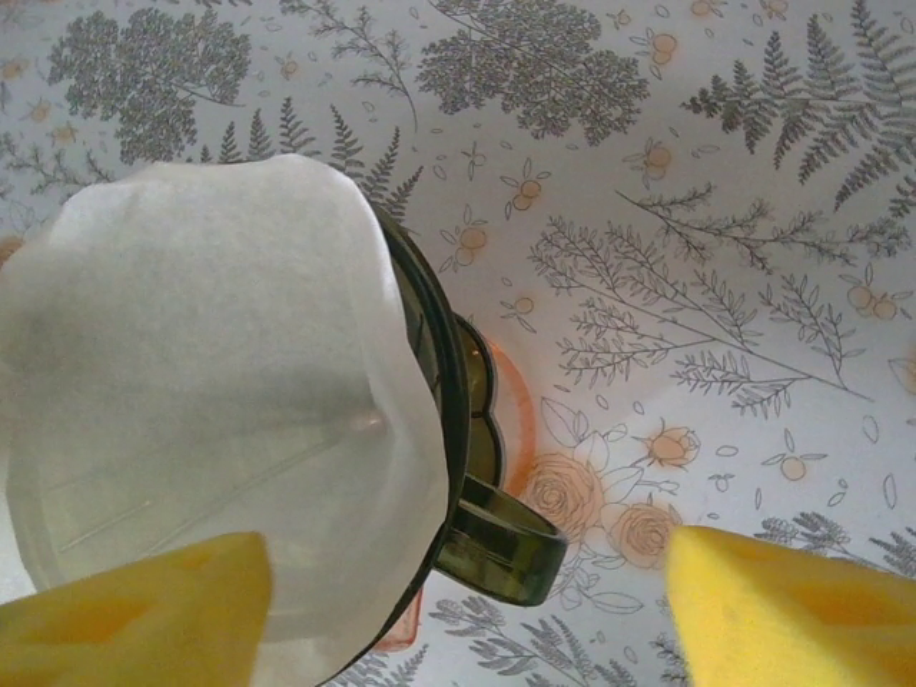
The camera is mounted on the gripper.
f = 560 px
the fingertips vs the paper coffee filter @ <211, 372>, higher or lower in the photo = Lower
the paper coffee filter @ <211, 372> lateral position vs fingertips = Left 4.9 centimeters
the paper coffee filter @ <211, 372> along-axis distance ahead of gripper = 2.5 centimeters
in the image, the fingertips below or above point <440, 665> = Above
